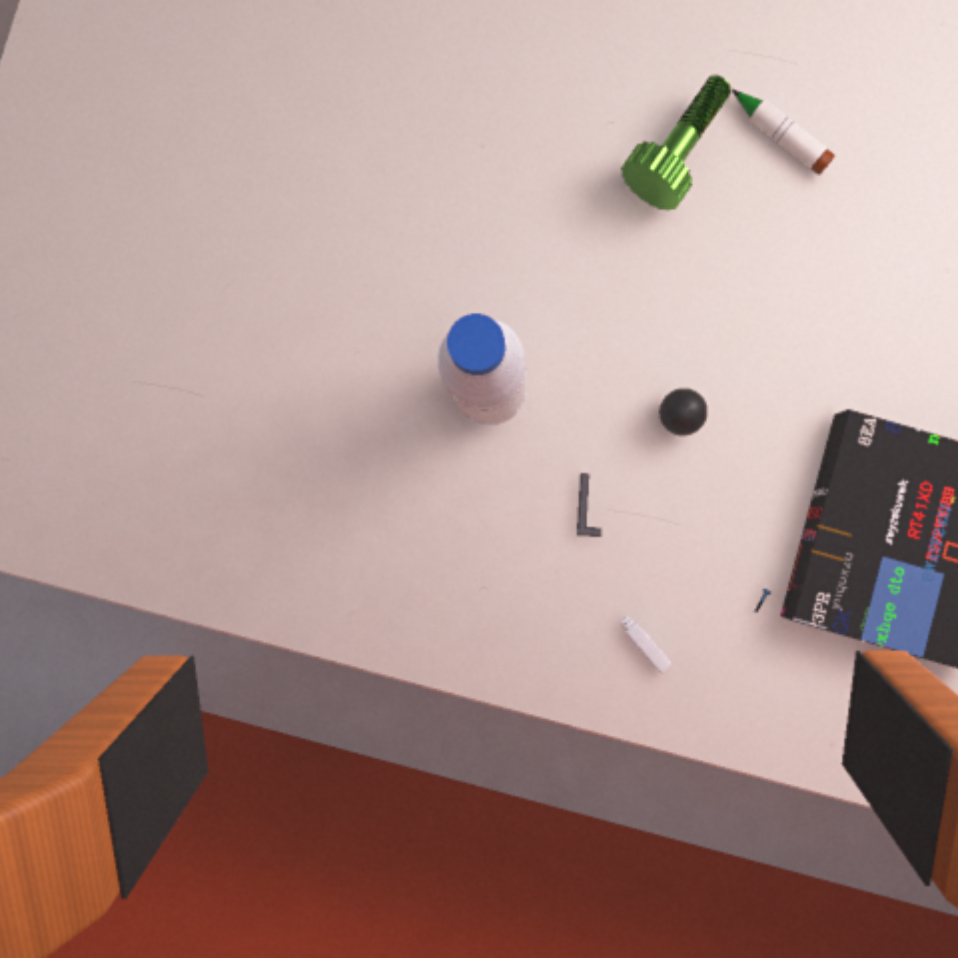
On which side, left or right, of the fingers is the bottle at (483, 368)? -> left
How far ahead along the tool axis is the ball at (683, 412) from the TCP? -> 373 millimetres
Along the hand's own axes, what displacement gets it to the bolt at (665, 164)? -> 97 millimetres to the right / 150 millimetres up / 408 millimetres forward
